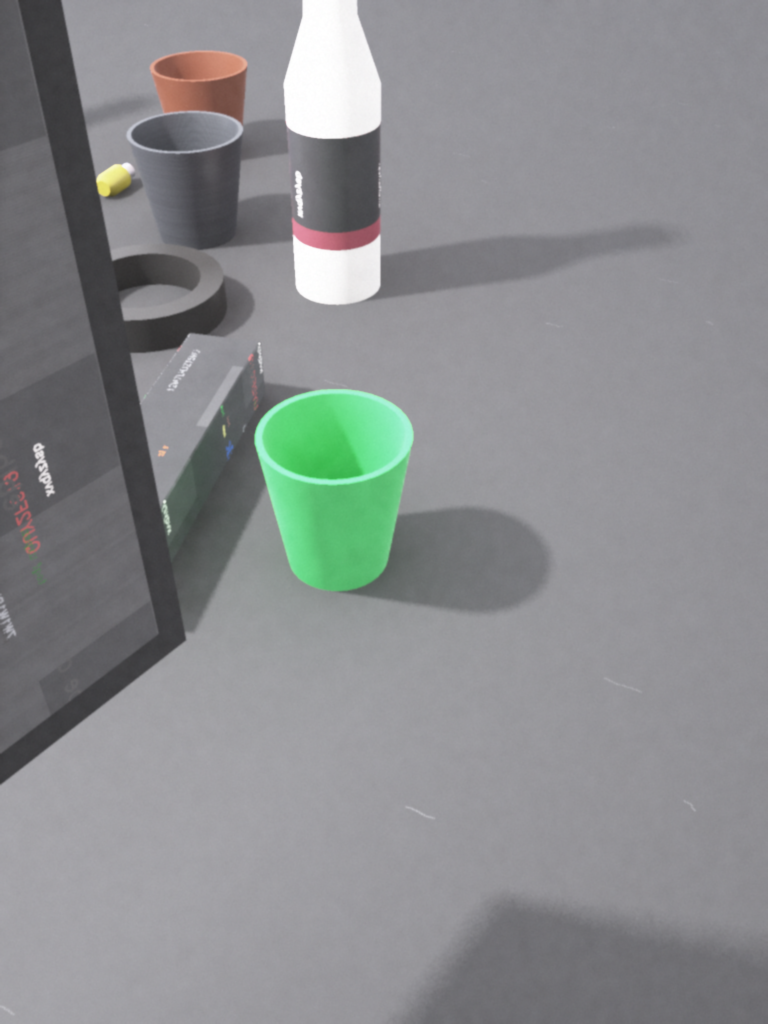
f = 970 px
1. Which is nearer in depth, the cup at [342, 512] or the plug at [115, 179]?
the cup
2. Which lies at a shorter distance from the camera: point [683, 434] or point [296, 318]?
point [683, 434]
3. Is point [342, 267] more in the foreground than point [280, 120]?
yes
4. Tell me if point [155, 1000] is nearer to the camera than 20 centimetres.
no
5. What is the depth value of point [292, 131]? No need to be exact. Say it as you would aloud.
sixty-one centimetres
